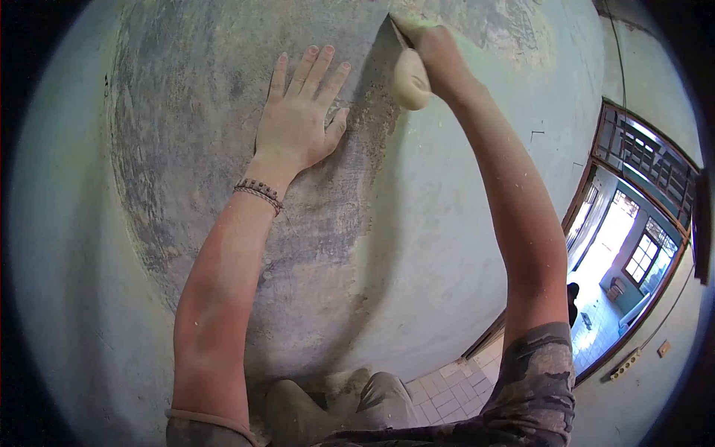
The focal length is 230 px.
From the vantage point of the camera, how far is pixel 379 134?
31.6 cm

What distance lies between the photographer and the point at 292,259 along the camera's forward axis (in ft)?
1.257

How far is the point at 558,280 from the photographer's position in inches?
5.96

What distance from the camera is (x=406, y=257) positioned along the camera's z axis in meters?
0.497

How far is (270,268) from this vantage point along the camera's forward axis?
0.374 meters

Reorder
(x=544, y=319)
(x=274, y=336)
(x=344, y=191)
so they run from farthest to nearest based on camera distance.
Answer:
1. (x=274, y=336)
2. (x=344, y=191)
3. (x=544, y=319)

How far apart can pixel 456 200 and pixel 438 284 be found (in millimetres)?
289

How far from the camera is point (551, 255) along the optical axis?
0.157m

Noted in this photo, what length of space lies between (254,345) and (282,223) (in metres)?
0.377

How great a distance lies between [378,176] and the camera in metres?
0.356

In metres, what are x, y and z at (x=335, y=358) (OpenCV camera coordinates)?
(-0.082, 0.444, 0.678)

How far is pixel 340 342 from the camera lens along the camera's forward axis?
0.621m

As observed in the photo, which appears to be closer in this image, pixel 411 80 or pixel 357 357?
pixel 411 80

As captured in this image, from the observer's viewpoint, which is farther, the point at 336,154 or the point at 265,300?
the point at 265,300

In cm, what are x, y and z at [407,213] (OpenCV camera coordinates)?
(9.0, -2.5, 42.4)

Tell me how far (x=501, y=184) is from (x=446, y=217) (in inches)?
11.59

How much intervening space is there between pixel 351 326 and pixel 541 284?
1.685 feet

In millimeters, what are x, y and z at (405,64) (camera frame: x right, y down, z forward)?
(38, -133, 152)

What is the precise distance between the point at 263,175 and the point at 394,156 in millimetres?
205

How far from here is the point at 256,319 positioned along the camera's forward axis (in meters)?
0.434

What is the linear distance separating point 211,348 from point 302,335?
419 mm

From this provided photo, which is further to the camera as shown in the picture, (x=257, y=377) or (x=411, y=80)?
(x=257, y=377)

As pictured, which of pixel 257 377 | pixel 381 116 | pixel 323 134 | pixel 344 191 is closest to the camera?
pixel 323 134
